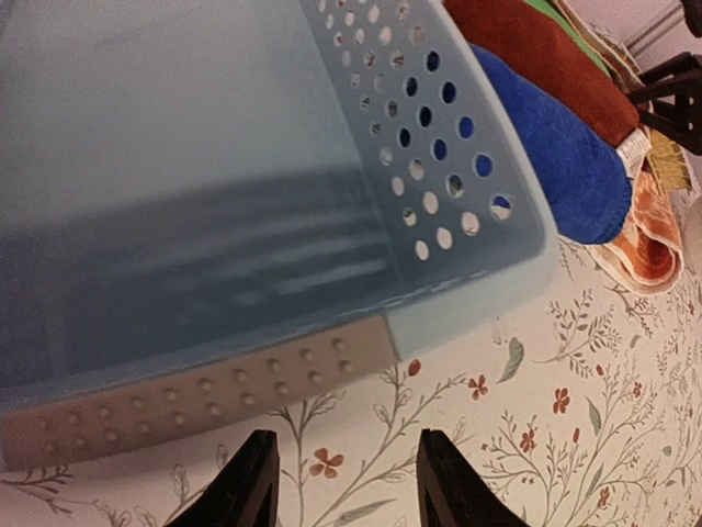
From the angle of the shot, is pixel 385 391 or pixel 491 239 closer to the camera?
pixel 491 239

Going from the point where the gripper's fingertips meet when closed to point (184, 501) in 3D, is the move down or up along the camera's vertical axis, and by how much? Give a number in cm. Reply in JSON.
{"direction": "down", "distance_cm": 4.2}

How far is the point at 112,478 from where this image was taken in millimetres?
107

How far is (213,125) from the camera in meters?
0.159

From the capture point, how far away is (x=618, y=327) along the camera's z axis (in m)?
0.225

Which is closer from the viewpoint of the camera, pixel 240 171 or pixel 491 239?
pixel 491 239

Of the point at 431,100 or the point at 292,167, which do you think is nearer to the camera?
the point at 431,100

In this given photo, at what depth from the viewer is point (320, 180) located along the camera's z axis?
16.9cm

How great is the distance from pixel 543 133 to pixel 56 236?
0.229 metres

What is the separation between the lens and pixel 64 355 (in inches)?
4.43

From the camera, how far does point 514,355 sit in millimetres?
184

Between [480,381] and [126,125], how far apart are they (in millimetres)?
210

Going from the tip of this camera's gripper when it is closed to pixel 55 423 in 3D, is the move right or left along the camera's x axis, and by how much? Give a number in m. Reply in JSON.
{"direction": "left", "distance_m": 0.051}

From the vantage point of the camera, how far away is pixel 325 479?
135mm

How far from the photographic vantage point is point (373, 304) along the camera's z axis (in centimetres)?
16.1

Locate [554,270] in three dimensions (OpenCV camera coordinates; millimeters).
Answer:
(59, 3, 96)

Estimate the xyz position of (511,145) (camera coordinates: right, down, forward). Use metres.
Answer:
(0.051, -0.035, 0.104)

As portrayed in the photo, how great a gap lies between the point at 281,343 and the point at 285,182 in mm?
110

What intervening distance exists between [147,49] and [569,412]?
0.318 metres

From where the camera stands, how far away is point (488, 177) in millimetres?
114

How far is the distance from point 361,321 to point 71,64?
19.9 centimetres

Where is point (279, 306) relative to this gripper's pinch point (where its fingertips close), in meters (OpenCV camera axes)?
(-0.028, -0.032, 0.054)

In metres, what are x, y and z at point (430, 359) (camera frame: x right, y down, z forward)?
(0.038, 0.047, 0.166)

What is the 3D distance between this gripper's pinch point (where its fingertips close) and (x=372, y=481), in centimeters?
6.5

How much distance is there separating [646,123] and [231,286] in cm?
32.3
